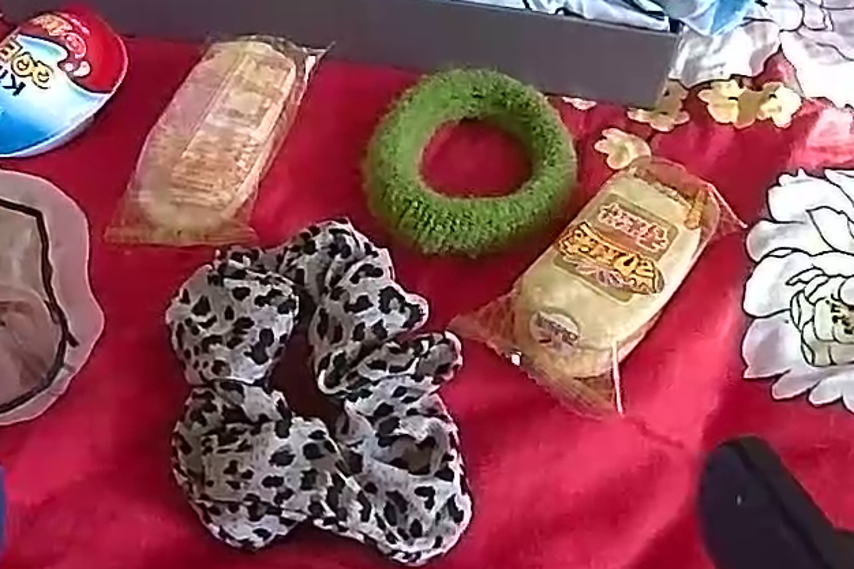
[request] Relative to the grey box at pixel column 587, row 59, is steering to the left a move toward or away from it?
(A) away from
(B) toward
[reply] (A)
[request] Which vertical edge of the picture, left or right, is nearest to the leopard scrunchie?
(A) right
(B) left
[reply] (B)
